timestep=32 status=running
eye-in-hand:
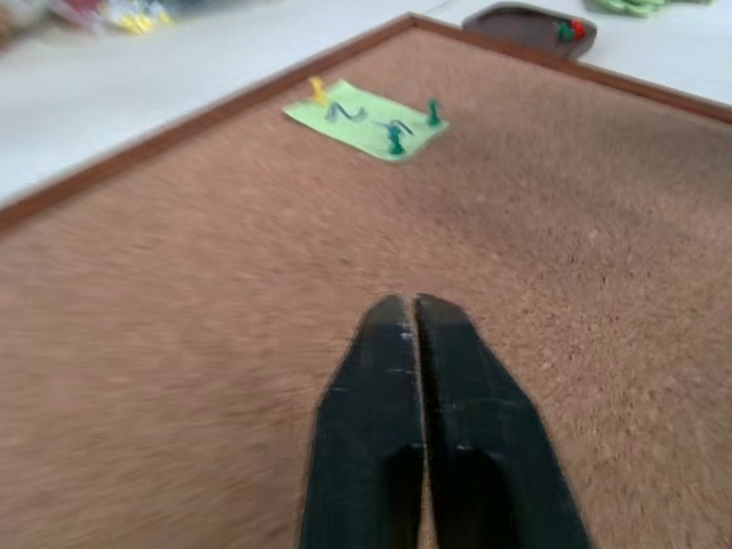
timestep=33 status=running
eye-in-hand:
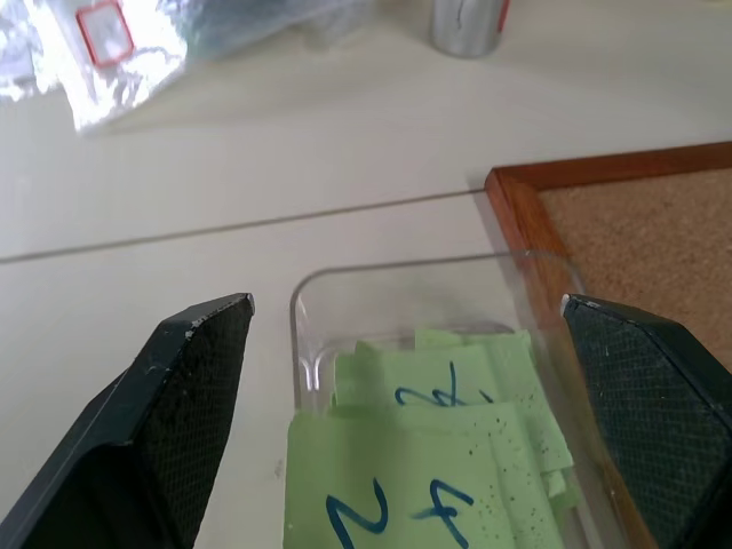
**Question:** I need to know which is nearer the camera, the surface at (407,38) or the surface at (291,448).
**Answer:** surface at (291,448)

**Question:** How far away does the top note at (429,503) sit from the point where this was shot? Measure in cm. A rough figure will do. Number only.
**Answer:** 14

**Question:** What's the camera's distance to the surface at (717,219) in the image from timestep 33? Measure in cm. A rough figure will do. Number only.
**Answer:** 22

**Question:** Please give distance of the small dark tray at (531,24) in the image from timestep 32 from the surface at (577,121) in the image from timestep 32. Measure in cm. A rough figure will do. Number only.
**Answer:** 17

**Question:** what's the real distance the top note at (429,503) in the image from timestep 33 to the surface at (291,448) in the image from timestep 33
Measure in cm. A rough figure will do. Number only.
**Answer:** 5

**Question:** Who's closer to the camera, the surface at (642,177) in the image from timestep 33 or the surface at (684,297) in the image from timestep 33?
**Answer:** surface at (684,297) in the image from timestep 33

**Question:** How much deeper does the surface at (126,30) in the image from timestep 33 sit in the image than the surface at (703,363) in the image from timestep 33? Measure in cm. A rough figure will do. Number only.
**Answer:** 23

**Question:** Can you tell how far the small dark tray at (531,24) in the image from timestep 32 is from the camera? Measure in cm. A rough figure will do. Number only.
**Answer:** 37

